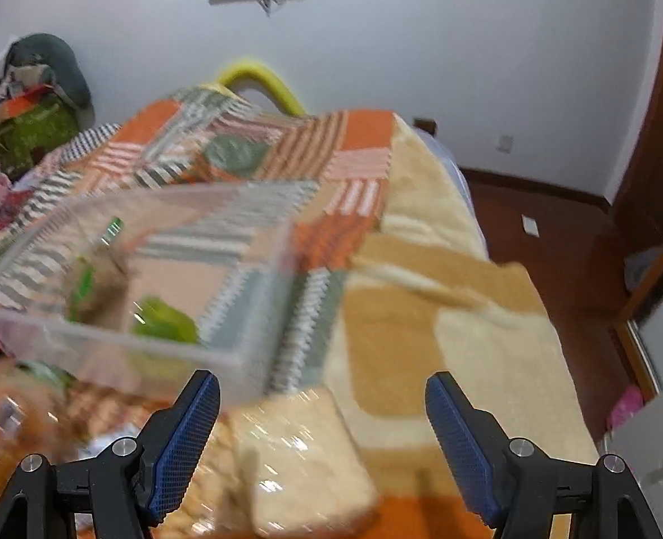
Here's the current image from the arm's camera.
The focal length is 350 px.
The camera's distance to point (274, 422) is greater than its distance to the wrapped bread slice @ (303, 470) by 2 cm.
The depth of point (424, 117) is 151 cm.
A straight line from point (238, 126) to the wrapped bread slice @ (303, 470) would be 75 cm long.
The camera is separated from point (110, 76) by 128 cm.
The difference in camera distance, point (298, 109) minus point (195, 148), is 93 cm.
